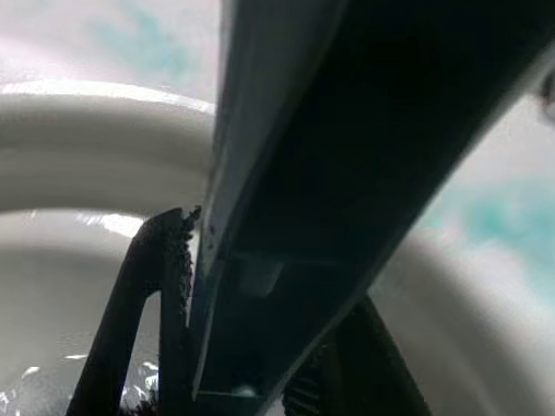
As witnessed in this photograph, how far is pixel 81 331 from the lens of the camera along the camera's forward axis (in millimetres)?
254

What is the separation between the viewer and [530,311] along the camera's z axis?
194 millimetres

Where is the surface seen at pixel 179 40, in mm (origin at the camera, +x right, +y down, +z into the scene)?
(-29, -47, 201)

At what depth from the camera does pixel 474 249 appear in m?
0.198

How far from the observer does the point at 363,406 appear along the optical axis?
0.088 m

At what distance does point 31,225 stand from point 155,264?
0.141 meters

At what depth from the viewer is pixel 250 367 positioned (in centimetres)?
8.0

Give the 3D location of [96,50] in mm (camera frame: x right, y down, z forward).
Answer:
(-51, -44, 193)

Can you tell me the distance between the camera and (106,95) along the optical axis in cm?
18.9

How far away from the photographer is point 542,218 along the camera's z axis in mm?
207

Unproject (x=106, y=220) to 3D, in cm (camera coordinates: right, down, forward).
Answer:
(-6.1, 0.4, 24.2)

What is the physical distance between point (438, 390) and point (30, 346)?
0.146 meters

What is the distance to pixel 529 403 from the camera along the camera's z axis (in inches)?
7.55

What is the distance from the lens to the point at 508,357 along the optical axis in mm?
193

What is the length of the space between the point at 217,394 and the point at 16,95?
0.419ft
